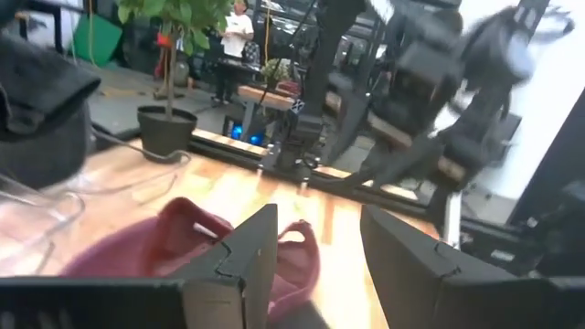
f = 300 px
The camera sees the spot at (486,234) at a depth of 26.2 inches.
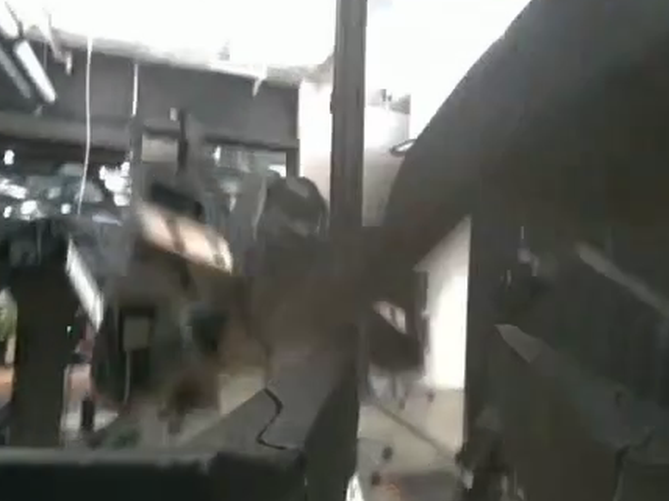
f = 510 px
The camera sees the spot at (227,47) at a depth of 169.2 inches.
